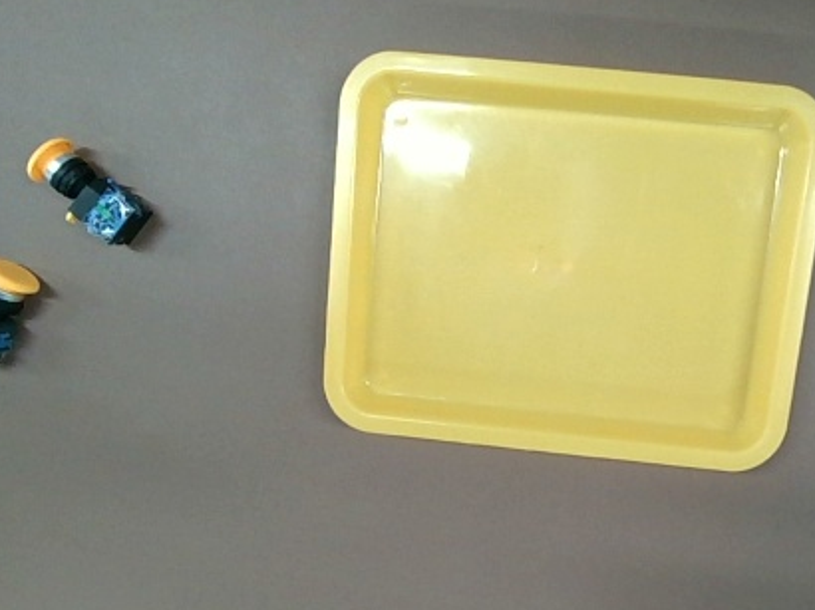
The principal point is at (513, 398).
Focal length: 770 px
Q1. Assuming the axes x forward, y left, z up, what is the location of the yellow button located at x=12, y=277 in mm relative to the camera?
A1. 562, 369, 90

